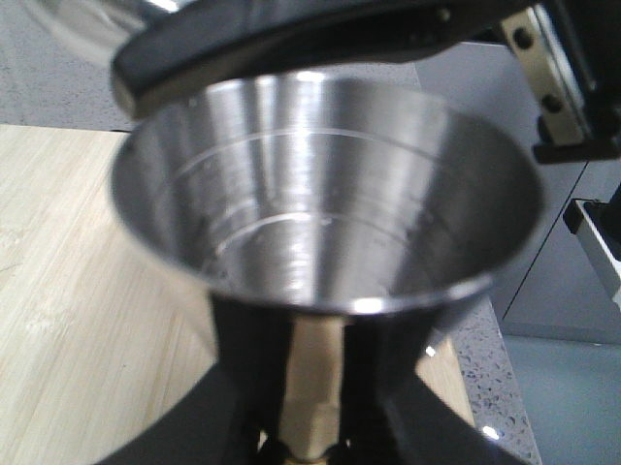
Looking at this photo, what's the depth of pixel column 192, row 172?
9.4cm.

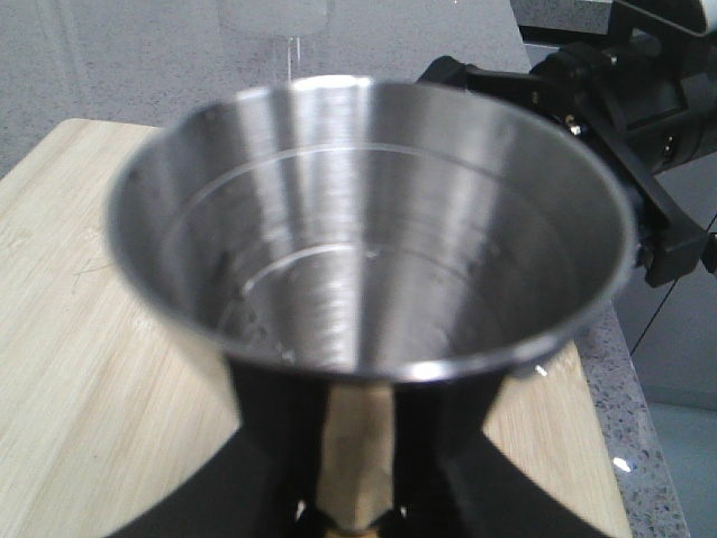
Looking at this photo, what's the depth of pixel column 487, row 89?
26.3cm.

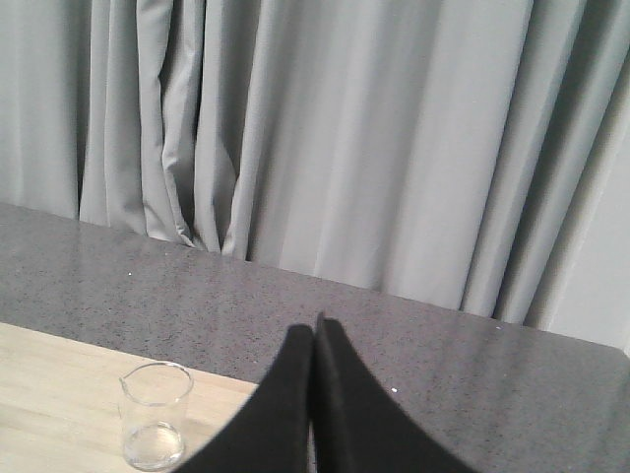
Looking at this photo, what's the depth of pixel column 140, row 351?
50.8cm.

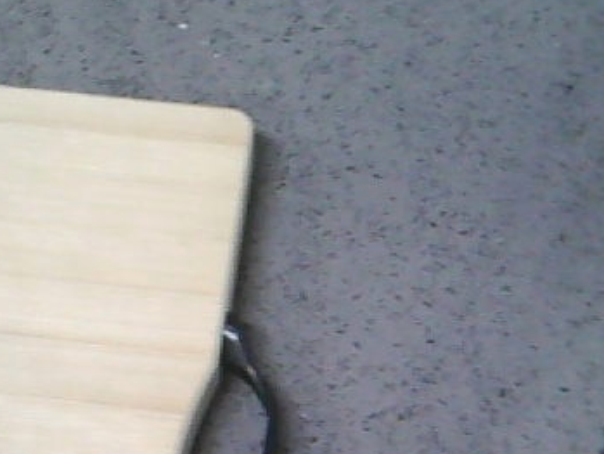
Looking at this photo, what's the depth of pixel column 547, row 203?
30.9cm.

